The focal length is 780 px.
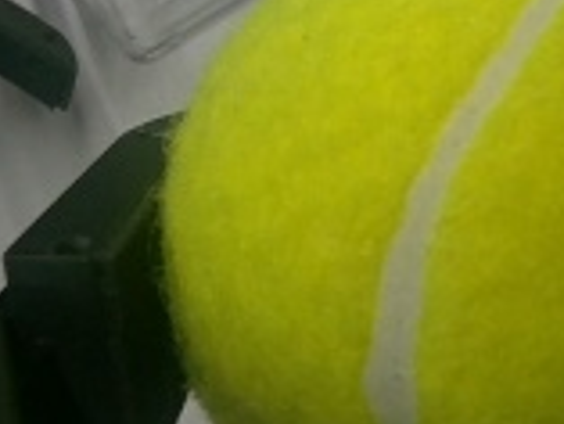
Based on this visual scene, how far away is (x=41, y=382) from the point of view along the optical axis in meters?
0.079

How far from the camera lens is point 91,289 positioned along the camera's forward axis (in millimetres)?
74

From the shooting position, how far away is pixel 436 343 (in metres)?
0.054

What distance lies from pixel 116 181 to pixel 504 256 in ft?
0.158

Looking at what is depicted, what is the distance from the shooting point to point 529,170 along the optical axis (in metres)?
0.053

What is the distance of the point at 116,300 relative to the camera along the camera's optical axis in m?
0.075

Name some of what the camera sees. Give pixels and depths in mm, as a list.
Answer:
- fuzzy yellow-green tennis ball (515, 249): 53 mm

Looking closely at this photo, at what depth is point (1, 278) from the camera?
24.3 cm

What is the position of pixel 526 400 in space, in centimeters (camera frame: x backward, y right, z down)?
(-5.4, 1.7, 1.3)

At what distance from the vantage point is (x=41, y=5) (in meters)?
0.285

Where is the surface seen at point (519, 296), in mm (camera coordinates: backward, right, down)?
(-53, 17, 6)

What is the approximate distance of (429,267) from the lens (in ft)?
0.177
